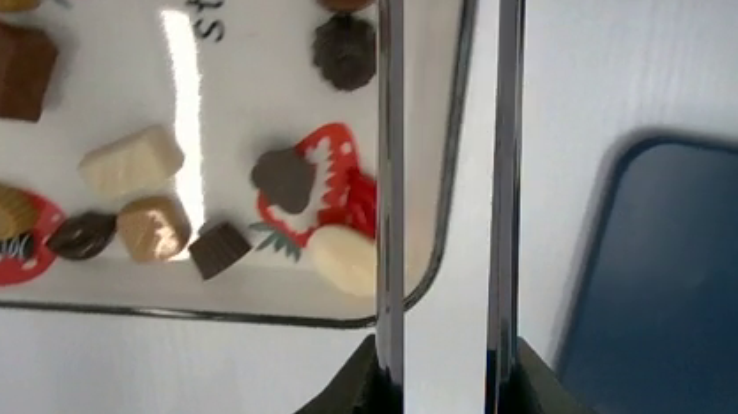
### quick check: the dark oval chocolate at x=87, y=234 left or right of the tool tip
Left.

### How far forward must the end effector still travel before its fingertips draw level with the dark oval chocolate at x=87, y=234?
About 12.1 centimeters.

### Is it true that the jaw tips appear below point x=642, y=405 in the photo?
No.

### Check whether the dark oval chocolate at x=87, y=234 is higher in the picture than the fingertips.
Yes.

